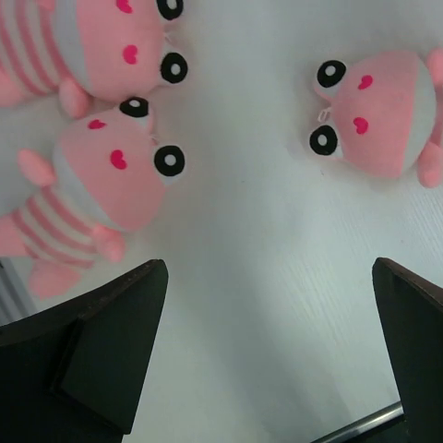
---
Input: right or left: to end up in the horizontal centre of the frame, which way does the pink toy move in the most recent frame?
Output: left
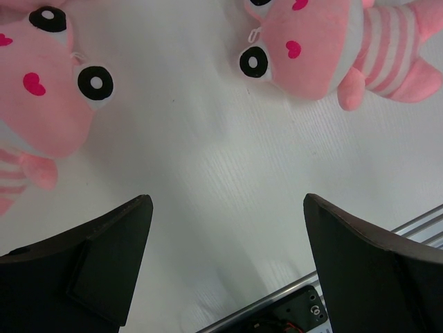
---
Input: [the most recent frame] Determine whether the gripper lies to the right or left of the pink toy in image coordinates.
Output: left
